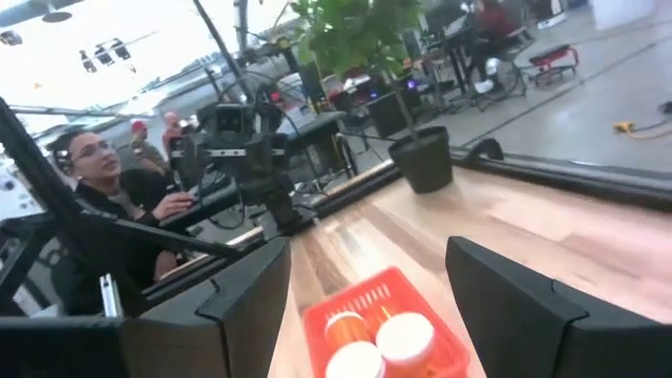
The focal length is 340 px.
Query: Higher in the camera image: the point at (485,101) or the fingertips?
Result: In the camera image, the point at (485,101) appears higher than the fingertips.
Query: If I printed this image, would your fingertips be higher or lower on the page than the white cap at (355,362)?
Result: In the image, the fingertips appear higher than the white cap at (355,362).
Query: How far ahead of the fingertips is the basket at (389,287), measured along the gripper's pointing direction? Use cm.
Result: Around 21.6 cm to go.
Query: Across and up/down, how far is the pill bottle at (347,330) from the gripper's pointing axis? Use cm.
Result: You'd move 0.1 cm left and 19.4 cm down.
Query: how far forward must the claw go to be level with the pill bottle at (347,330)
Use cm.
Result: About 17.5 cm along the axis.
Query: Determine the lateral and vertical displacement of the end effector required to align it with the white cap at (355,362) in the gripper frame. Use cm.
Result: You'd move 0.3 cm right and 15.7 cm down.
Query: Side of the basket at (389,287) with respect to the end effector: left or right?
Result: Right, judging by the image.
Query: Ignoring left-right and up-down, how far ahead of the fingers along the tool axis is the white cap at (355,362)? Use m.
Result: Still 0.100 m.
